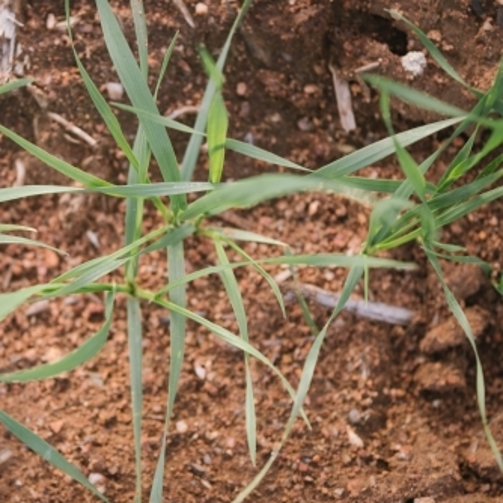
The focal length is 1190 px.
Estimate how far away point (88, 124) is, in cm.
56.8
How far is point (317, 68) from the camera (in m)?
0.573
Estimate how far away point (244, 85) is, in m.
0.573
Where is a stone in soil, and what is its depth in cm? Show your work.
Position in the image: (454, 332)
Opposite edges: (419, 348), (488, 315)
Apparent span = sqrt((488 - 419)^2 + (348 - 315)^2) = 76 px
Real span ≈ 3.5 cm
Depth = focal length * real span / apparent span = 1190 * 3.5 / 76 = 54.8 cm
